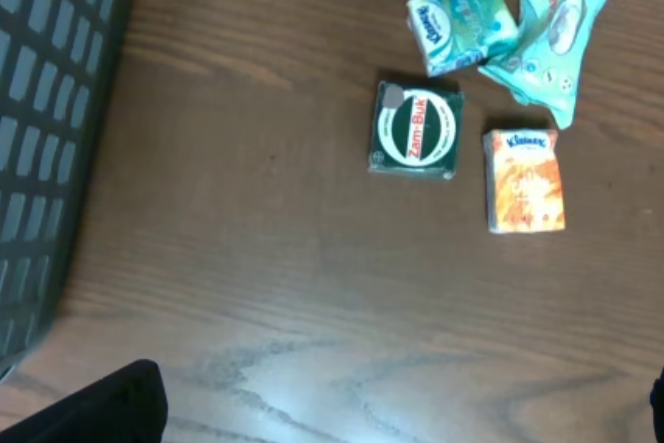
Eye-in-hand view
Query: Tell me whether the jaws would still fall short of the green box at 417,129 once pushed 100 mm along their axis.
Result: yes
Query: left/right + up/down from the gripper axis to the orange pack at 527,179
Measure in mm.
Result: Go 86 mm to the right and 64 mm down.
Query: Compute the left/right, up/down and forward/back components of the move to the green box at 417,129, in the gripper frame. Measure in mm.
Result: In the end effector's own frame, reaching the green box at 417,129 takes a move of 8 mm to the right, 34 mm down and 280 mm forward.
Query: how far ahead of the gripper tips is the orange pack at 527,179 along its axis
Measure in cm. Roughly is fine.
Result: It's 26 cm.
